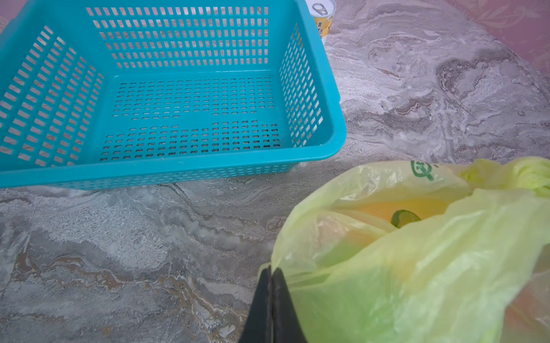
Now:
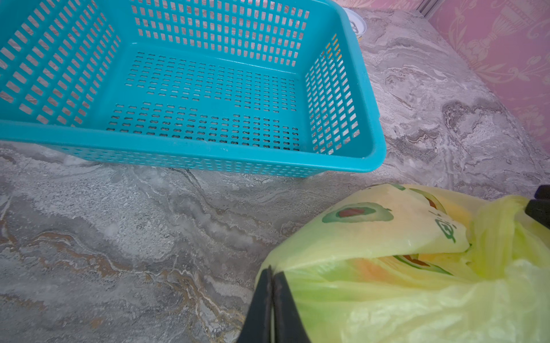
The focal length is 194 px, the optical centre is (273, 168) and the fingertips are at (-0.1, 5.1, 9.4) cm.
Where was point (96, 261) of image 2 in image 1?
[102, 277]
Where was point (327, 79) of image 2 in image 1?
[295, 70]
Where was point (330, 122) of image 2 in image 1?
[301, 113]
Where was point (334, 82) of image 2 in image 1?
[300, 72]
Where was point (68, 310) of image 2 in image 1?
[84, 321]
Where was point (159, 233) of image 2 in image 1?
[154, 245]
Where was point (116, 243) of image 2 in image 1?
[117, 259]
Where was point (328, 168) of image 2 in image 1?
[298, 161]
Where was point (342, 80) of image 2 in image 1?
[306, 69]
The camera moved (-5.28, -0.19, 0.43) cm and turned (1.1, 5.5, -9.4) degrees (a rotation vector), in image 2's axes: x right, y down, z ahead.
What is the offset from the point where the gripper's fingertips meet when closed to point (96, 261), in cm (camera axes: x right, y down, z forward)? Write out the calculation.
Match in image 1: (102, 277)
Lens distortion: small
With the camera's turn undone = (102, 277) rotated by (-1.1, -5.5, 9.4) degrees = (45, 259)
Shift in x = 45 − 96 = -51 px
Pixels from centre = 45 − 273 = -228 px
Depth = (focal length × move right − pixels from centre × move ahead) / shift = (194 × (-5.28) − (-228) × 0.43) / (-51) = (-1024.32 − (-98.04)) / (-51) = -926.28 / (-51) = 18.2 cm
Right of the camera ≈ -16.7 cm
Down from the camera ≈ 8.2 cm
From the fingertips = (right, down, depth) − fingertips = (-16.7, 8.2, 18.2) − (-0.1, 5.1, 9.4) = (-16.6, 3.1, 8.8) cm
Between the fingers? no
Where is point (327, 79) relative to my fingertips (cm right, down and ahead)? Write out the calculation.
Match in image 1: (295, 70)
Lens distortion: small
With the camera's turn undone = (295, 70) rotated by (-1.1, -5.5, 9.4) degrees = (291, 79)
Shift in x = 291 − 327 = -36 px
Pixels from centre = 291 − 273 = 18 px
Depth = (focal length × move right − pixels from centre × move ahead) / shift = (194 × (-5.28) − 18 × 0.43) / (-36) = (-1024.32 − 7.74) / (-36) = -1032.06 / (-36) = 28.7 cm
Right of the camera ≈ 8.1 cm
Down from the camera ≈ -12.2 cm
From the fingertips = (right, down, depth) − fingertips = (8.1, -12.2, 28.7) − (-0.1, 5.1, 9.4) = (8.2, -17.3, 19.3) cm
Between the fingers? no
